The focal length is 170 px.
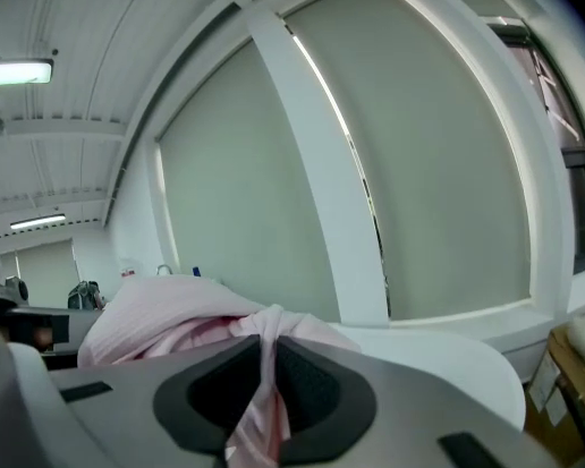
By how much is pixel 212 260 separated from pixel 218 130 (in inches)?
40.11

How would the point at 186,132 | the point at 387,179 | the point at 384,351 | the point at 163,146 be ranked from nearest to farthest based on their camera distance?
the point at 384,351 < the point at 387,179 < the point at 186,132 < the point at 163,146

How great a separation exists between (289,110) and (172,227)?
1552 millimetres

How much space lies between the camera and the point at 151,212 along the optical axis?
1.447 metres

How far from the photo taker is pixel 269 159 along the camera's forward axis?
0.975m

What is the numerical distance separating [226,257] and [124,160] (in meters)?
2.425

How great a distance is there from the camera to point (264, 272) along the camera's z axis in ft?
3.474

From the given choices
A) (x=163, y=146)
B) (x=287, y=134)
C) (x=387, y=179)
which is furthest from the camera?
(x=163, y=146)

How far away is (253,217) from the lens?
1062 mm

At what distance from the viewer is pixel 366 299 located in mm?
682

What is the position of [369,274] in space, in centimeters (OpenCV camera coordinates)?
(31.8, 16.1, 67.7)

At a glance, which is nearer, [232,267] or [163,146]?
[232,267]

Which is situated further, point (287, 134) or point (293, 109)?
point (287, 134)

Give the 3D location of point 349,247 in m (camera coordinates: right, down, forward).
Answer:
(0.239, 0.054, 0.708)

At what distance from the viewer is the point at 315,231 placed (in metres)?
0.895

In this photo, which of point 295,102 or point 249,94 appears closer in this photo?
point 295,102

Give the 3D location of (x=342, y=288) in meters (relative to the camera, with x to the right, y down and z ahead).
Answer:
(0.225, 0.234, 0.726)

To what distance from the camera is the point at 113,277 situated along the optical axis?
2.988 meters

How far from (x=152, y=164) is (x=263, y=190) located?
1.550m

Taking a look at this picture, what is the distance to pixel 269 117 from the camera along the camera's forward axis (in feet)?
3.110

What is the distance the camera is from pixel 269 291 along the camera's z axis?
41.60 inches

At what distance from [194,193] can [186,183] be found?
6.70 inches

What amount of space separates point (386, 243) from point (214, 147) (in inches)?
50.76
